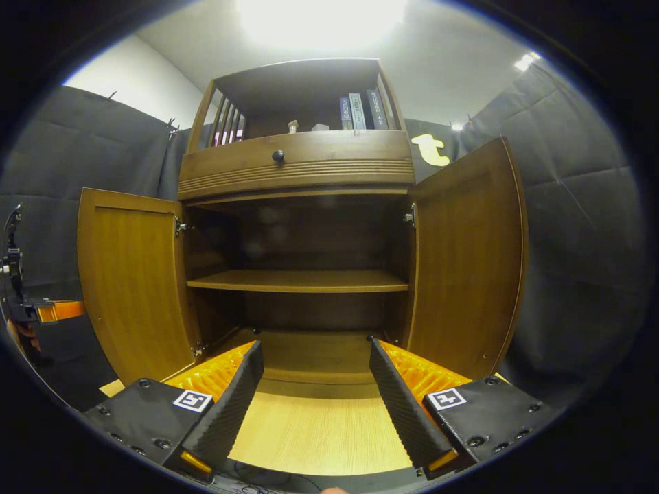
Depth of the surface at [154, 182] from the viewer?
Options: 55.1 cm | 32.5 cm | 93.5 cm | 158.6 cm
93.5 cm

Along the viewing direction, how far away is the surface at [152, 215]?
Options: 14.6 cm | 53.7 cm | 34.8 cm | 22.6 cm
34.8 cm

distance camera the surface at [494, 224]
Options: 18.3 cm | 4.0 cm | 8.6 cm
18.3 cm

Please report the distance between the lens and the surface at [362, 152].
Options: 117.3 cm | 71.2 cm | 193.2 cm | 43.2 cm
43.2 cm

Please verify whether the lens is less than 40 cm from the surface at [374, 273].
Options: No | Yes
No

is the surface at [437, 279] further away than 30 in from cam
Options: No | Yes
No

